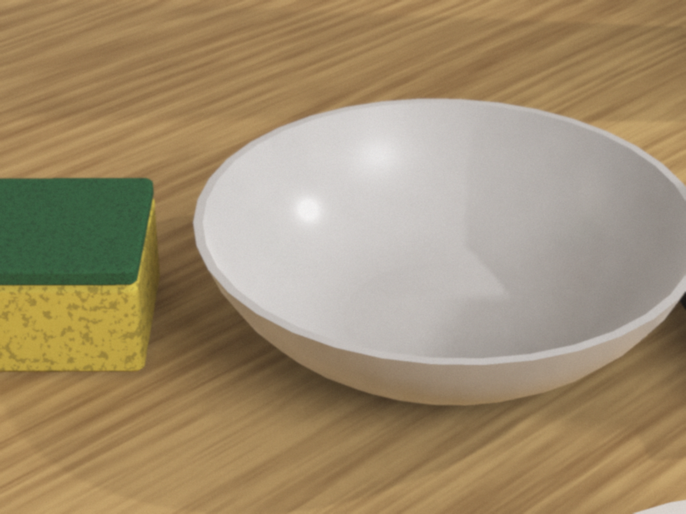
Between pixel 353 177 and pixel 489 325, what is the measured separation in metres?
0.08

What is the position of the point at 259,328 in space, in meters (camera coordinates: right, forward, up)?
(-0.024, 0.461, -0.021)

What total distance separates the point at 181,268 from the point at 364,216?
0.220 ft

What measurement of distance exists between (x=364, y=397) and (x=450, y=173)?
109 mm

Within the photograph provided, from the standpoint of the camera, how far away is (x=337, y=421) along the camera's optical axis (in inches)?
18.91

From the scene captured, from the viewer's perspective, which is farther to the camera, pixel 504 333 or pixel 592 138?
pixel 592 138

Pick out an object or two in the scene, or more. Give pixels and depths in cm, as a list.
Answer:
- bowl [446, 247]: 55.5 cm

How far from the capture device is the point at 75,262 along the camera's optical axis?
0.48 meters

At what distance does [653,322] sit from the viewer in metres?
0.45

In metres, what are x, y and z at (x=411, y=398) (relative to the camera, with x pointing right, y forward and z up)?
(0.020, 0.457, -0.041)

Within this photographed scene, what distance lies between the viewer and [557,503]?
0.45 m

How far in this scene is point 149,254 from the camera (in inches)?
20.29

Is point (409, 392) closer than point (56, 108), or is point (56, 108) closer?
point (409, 392)

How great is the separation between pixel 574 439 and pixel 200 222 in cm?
13.4

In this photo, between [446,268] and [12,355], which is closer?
[12,355]

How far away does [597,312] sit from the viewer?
20.23 inches

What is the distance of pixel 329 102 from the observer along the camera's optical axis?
2.166 feet

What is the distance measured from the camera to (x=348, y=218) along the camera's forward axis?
554 mm
